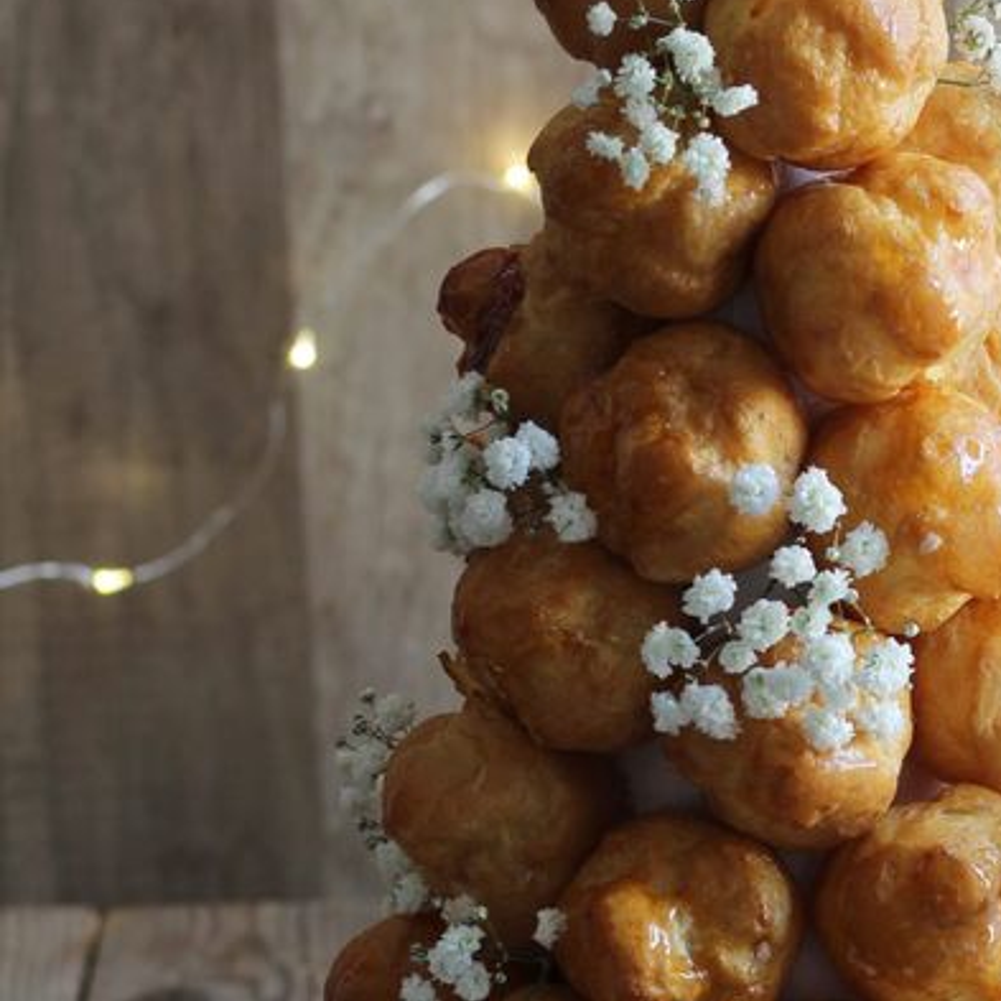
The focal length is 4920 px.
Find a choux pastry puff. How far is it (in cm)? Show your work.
Location: (686, 449)
Edge pixels: (671, 576), (704, 324)
Apparent size = √((704 − 671)² + (576 − 324)²) = 254 px
Actual size ≈ 4.8 cm
Depth = focal length × actual size / apparent size = 4920 × 4.8 / 254 = 93.0 cm
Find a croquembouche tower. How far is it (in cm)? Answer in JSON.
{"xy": [785, 844], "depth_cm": 93.9}
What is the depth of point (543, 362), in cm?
95.5
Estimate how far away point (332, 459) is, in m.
1.62
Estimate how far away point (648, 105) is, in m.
0.92
